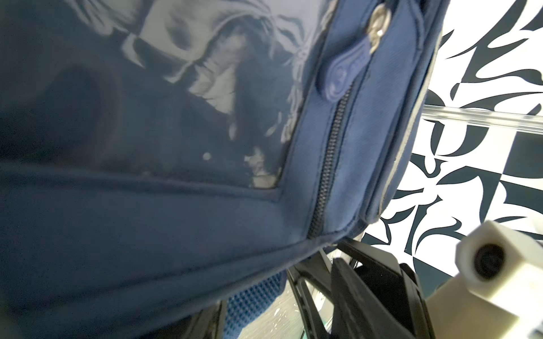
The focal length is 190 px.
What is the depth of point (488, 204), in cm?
57.5
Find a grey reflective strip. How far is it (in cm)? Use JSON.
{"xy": [481, 118], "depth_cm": 61.2}
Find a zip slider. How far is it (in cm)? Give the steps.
Location: (348, 64)
Edges: (321, 94), (391, 15)
Size in pixels = sqrt((391 - 321)^2 + (94 - 15)^2) = 106 px
True size ≈ 4.0 cm
Depth = focal length * true size / size in pixels = 190 * 4.0 / 106 = 7.2 cm
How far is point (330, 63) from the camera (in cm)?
6.4
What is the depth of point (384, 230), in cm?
71.0
